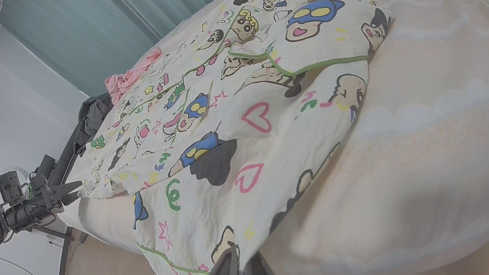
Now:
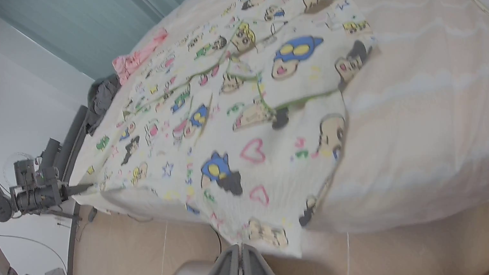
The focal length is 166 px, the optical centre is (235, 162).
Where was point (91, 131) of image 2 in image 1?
[81, 151]
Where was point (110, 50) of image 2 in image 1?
[109, 68]
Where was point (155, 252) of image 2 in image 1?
out of view
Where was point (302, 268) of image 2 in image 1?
out of view
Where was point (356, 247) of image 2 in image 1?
out of view
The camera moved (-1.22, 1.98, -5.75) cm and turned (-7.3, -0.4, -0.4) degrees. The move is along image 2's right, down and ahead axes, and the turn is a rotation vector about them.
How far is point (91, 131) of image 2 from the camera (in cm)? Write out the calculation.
In image 1: (81, 151)
Lens distortion: too large to triangulate
Depth ≈ 69.4 cm
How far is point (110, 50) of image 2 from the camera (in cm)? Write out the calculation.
In image 1: (109, 68)
Lens distortion: too large to triangulate
Depth ≈ 149.5 cm
